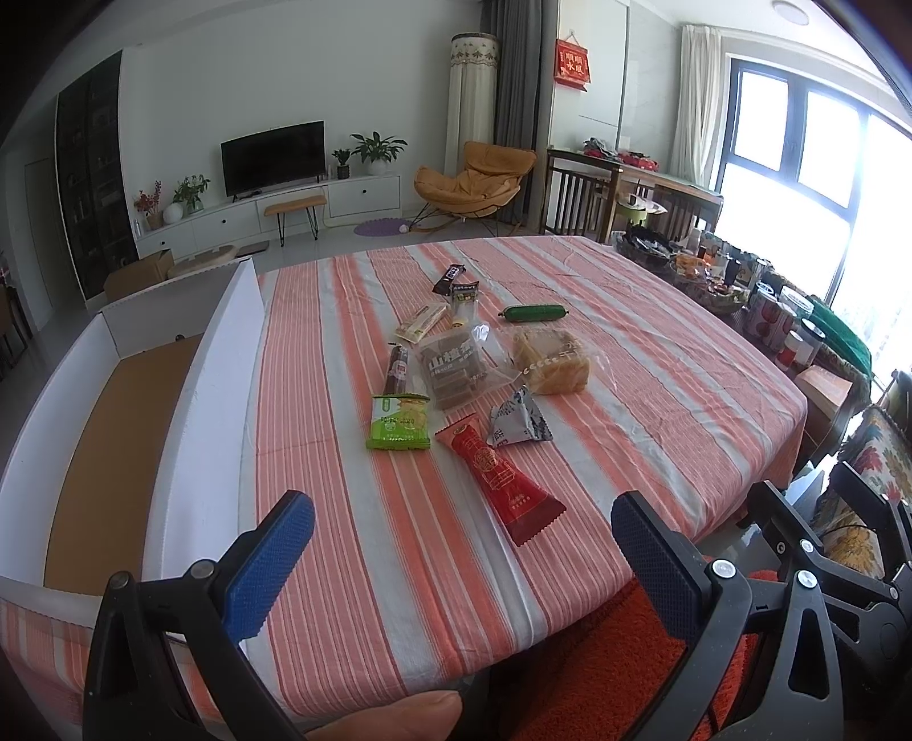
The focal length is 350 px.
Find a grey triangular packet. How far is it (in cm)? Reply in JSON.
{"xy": [517, 423], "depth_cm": 30.6}
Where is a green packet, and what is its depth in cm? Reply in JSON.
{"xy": [398, 422], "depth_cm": 31.6}
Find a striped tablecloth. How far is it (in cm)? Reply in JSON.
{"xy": [655, 354], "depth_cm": 45.2}
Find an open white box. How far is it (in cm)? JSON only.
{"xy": [188, 399], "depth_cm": 20.2}
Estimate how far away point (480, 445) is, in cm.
27.9
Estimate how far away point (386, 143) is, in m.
2.327
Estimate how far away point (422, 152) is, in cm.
250.5
